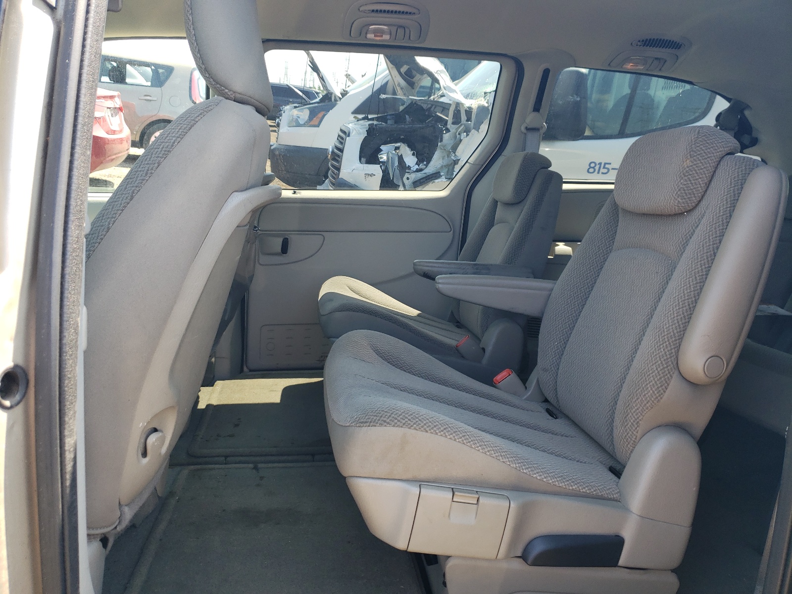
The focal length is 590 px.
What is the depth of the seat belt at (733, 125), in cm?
226.6
